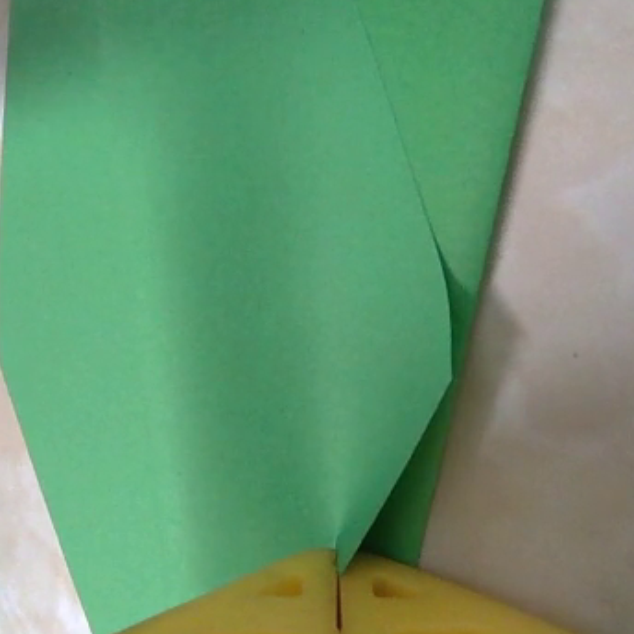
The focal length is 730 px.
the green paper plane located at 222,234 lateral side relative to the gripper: left
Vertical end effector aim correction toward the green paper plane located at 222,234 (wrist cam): up
